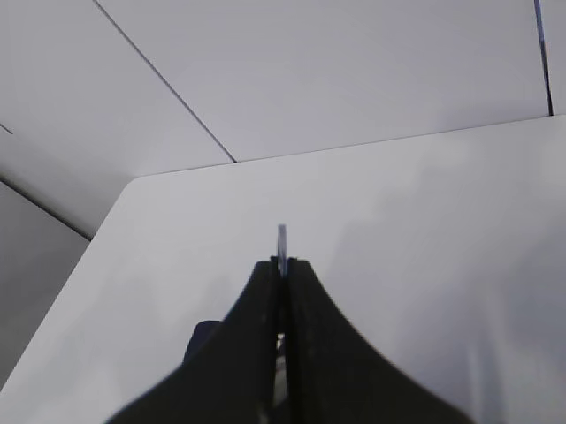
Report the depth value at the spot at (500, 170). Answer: About 41.6 centimetres
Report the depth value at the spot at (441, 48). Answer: About 39.7 centimetres
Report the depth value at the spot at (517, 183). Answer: About 39.8 centimetres
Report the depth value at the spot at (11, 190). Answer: About 103.3 centimetres
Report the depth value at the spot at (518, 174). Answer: About 40.3 centimetres
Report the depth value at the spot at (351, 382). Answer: About 6.5 centimetres
